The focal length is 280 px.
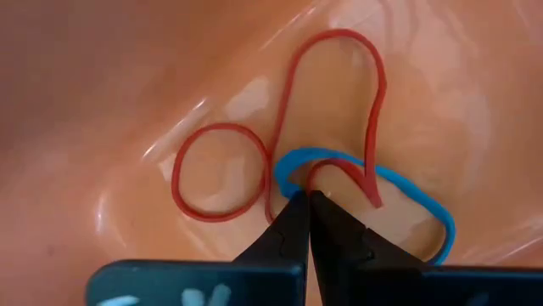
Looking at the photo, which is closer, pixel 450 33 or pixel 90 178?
pixel 450 33

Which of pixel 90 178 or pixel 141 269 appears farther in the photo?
pixel 90 178

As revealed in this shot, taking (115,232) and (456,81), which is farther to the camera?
(115,232)

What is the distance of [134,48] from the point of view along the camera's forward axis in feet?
0.31

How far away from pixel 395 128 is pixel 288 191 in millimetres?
45

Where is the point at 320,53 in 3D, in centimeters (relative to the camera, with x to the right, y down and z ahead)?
(1.5, -3.4, 9.1)

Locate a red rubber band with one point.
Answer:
(330,101)

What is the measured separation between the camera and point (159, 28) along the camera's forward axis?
0.09 meters

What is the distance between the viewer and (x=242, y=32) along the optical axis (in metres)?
0.09

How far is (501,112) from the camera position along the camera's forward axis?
0.302 feet

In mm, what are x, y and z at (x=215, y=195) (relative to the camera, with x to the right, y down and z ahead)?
(-23, 16, 109)

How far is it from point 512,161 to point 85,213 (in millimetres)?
165

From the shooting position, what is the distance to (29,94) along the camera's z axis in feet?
0.34

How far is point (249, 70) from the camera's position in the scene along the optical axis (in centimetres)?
9.5

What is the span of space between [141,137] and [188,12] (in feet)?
0.16

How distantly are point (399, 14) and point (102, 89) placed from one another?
0.348 ft

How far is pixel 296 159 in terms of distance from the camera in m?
0.10

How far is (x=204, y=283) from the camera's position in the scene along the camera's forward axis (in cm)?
3.5
